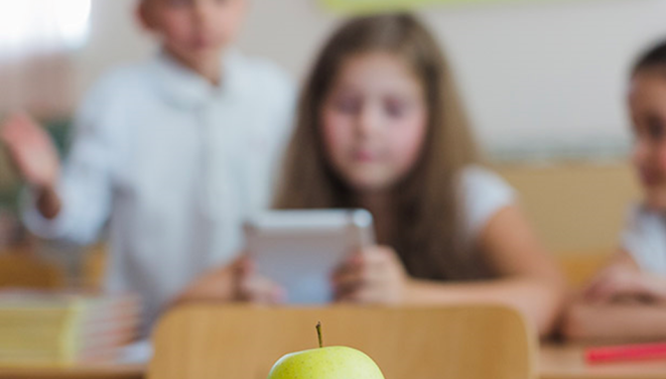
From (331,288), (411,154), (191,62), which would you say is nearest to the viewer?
(331,288)

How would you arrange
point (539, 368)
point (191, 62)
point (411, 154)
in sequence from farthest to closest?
point (191, 62), point (411, 154), point (539, 368)

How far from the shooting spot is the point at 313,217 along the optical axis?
1624 mm

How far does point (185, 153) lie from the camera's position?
2.51 meters

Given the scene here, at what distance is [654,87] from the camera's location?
1.94 metres

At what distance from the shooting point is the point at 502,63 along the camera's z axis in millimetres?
3320

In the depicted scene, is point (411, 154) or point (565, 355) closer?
point (565, 355)

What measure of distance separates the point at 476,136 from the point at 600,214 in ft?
3.24

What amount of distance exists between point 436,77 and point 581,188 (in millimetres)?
1129

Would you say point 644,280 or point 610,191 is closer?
point 644,280

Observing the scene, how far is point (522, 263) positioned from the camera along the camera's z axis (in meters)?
1.88

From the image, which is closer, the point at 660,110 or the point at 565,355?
the point at 565,355

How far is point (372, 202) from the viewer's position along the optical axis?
6.67 ft

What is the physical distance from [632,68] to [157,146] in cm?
108

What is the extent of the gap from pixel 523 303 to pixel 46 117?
2.70m

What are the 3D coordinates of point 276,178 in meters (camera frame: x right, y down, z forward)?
(-0.11, -0.02, 2.17)

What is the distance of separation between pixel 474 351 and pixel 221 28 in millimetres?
1426

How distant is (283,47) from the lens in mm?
3580

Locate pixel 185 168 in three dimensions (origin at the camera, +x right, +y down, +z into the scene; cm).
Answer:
(-34, -5, 251)

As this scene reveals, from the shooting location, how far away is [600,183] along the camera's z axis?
3.02 metres

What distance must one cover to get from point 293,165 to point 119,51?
198 cm

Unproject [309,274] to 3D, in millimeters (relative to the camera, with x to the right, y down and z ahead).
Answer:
(-37, 134, 1692)

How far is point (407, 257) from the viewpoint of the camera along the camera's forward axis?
6.46 ft
